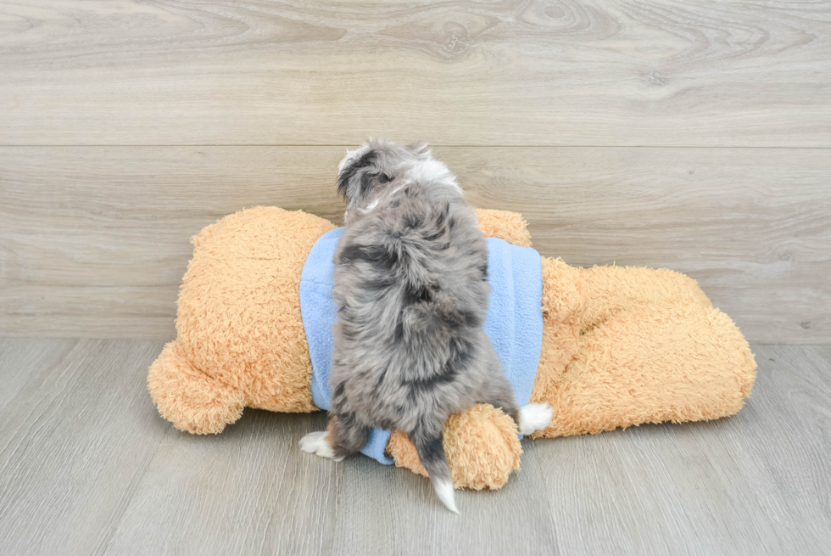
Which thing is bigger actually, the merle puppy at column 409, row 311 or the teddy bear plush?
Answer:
the teddy bear plush
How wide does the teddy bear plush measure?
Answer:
29.4 cm
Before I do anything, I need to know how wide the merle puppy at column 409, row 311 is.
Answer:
13.8 cm
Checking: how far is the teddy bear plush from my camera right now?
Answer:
79.0 cm
